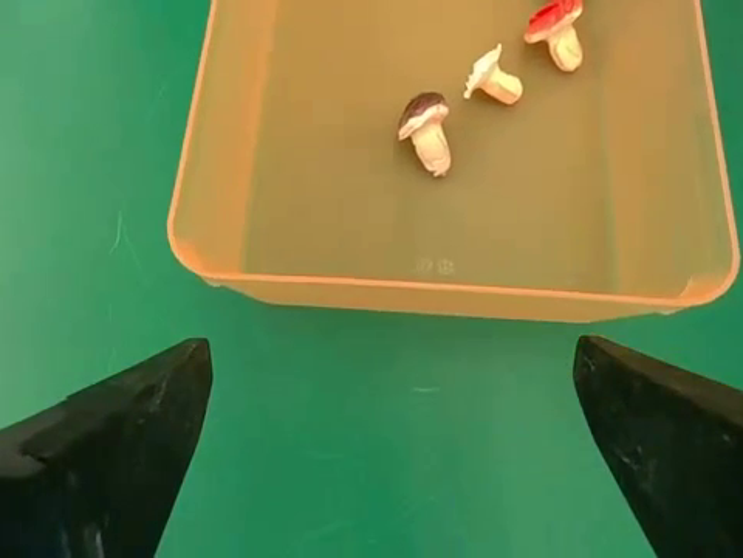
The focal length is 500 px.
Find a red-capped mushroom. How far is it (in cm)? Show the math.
Pixel: (551, 22)
Opposite edges: (525, 35), (576, 35)
Size in the image = 576 - 525 = 51 px
Real size ≈ 2.4 cm
Depth = focal length * real size / size in the image = 500 * 2.4 / 51 = 23.5 cm
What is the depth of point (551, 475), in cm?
20.2
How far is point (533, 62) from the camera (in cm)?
25.7
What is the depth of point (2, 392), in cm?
22.5
